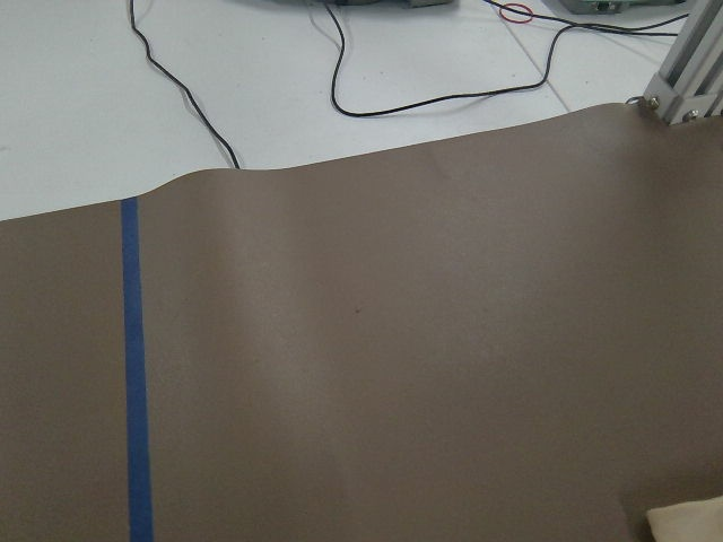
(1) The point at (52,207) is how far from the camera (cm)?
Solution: Close to 46 centimeters.
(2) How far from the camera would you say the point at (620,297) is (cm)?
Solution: 30 centimeters.
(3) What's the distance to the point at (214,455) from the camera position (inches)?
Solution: The depth is 10 inches.
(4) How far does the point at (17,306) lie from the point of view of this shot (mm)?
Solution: Maybe 290 millimeters.
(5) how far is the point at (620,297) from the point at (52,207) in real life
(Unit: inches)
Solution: Around 18 inches.
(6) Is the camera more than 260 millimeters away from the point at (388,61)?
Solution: yes
